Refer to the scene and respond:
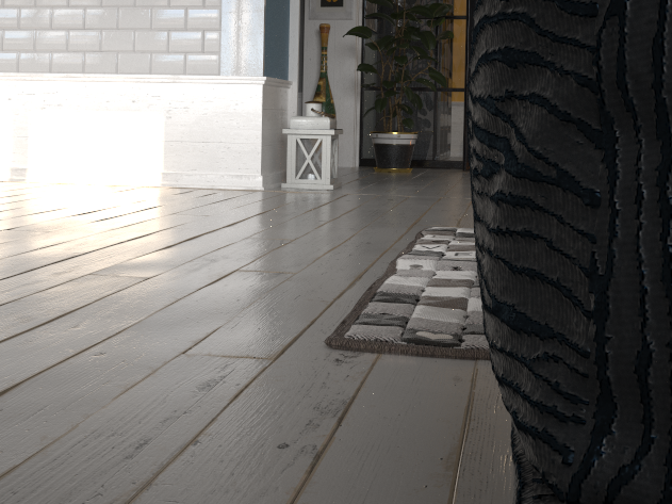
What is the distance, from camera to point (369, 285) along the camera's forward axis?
222 centimetres

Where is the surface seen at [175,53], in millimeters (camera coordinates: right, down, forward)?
(-854, -1047, 4931)

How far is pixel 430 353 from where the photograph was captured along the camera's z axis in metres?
1.56

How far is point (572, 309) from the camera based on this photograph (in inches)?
17.5

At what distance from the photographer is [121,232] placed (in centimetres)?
308

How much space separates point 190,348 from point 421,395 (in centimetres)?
45

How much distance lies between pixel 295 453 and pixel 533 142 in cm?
73

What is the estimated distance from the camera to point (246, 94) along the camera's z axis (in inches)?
193

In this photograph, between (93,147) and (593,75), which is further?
(93,147)

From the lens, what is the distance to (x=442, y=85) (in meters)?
6.99

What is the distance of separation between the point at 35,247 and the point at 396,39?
14.7 ft

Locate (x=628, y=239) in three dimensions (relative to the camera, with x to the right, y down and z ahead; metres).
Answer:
(0.13, -0.01, 0.41)

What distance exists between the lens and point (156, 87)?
5.00 metres

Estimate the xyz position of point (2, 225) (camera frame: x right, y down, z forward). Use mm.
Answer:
(-1125, -93, 3228)

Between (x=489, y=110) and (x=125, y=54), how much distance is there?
4.74 metres

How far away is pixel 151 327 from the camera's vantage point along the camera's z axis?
1.75 meters

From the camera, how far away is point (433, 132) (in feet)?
24.6

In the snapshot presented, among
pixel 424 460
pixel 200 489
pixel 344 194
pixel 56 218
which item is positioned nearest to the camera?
pixel 200 489

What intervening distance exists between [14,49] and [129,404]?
4.29m

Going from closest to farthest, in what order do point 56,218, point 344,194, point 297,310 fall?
1. point 297,310
2. point 56,218
3. point 344,194

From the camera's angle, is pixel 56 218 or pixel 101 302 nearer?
pixel 101 302

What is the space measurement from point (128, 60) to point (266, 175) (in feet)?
3.16

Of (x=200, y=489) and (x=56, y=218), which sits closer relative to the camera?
(x=200, y=489)
